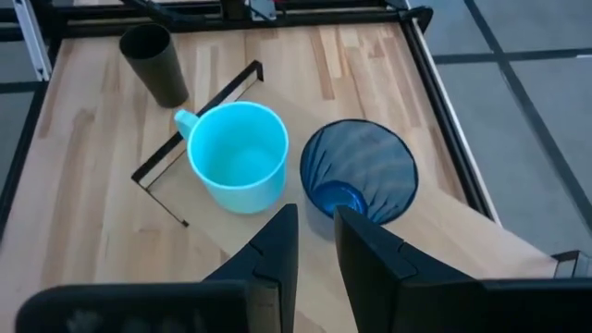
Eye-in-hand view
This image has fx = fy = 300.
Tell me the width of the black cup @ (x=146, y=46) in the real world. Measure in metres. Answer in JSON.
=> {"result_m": 0.066}
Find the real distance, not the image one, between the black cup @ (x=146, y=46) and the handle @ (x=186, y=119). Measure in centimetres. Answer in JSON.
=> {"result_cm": 30.0}
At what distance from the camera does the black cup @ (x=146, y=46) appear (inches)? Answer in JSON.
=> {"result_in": 19.5}
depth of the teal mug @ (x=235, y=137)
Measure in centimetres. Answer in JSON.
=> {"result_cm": 31.1}
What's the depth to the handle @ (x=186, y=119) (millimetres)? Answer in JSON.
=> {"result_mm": 281}
